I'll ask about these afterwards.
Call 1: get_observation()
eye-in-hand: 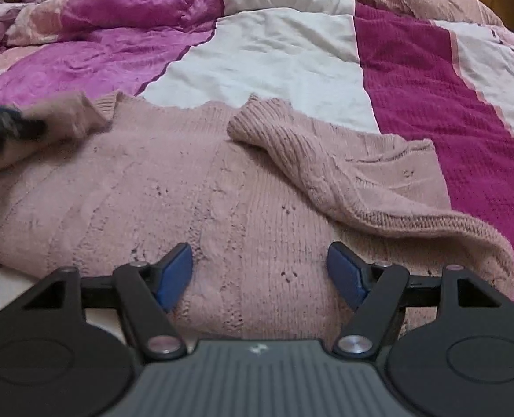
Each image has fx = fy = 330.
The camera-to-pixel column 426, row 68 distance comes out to 44.8 cm.
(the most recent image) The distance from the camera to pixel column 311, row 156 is 20.0 cm.
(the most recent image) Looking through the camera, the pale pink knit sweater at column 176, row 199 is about 18.8 cm away.
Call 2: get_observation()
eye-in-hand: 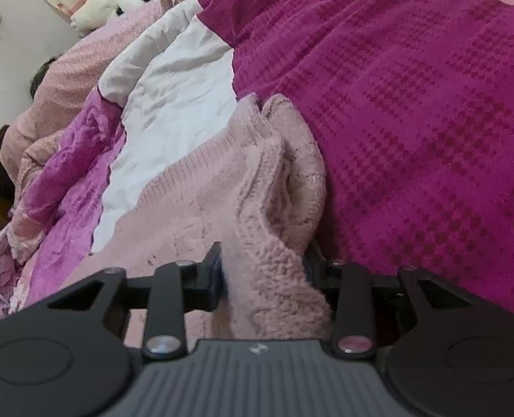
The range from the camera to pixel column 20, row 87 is 206.7 cm.
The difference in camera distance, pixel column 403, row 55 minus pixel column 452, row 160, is 5.0 cm.
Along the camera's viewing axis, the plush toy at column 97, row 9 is 180.2 cm out.
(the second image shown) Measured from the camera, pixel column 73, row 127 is 73.2 cm away.
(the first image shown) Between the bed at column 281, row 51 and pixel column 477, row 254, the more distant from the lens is the bed at column 281, row 51.
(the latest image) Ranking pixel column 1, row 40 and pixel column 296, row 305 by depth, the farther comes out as pixel column 1, row 40.
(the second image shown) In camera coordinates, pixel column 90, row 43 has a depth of 91.9 cm.
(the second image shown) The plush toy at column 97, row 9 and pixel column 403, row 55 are 242.9 cm apart.
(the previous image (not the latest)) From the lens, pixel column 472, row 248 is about 13.3 cm away.
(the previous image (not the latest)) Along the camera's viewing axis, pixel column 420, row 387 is 4.5 cm out.
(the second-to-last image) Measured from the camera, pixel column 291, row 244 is 17.1 cm away.
